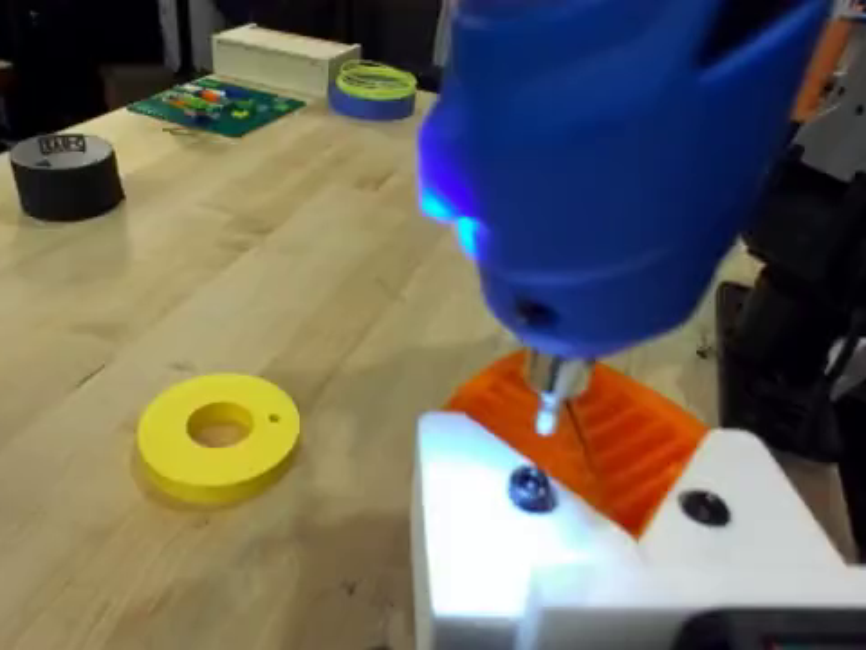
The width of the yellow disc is 85mm.
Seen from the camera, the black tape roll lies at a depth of 547mm.
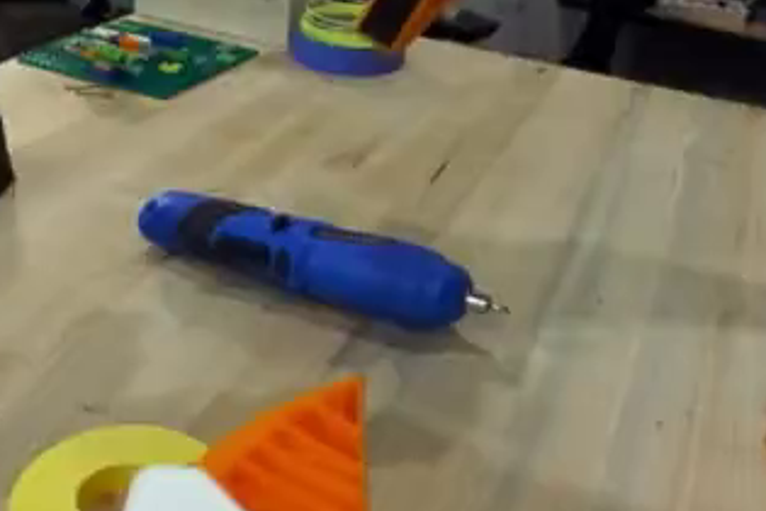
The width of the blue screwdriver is 41mm.
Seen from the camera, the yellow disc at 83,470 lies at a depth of 373mm.
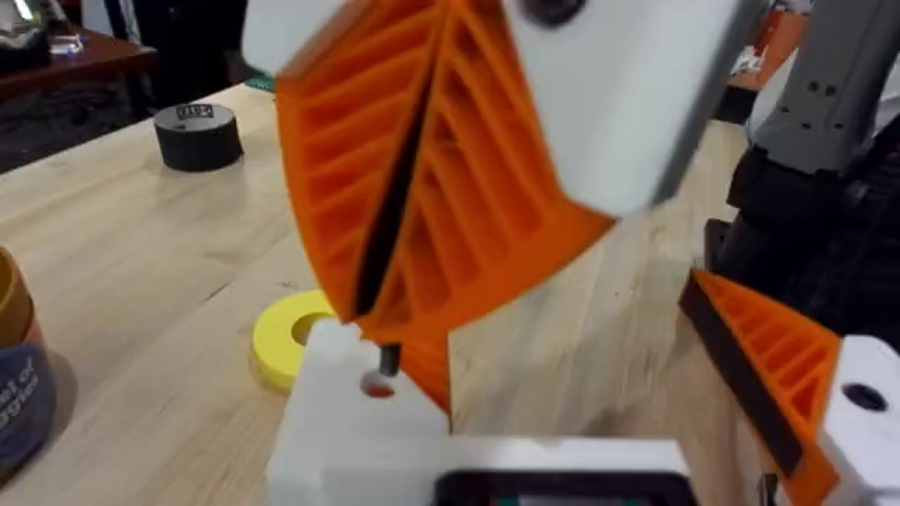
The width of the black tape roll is 83mm.
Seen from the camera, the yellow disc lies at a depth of 384mm.
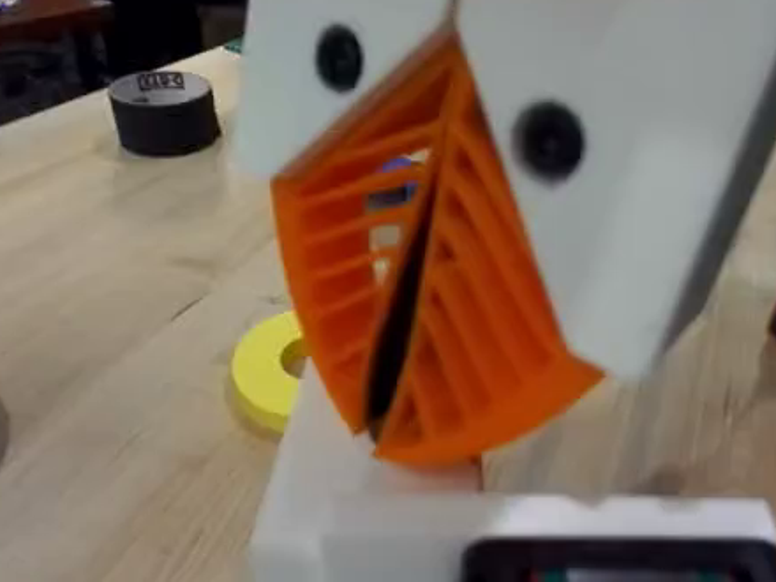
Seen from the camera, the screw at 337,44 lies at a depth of 120mm.
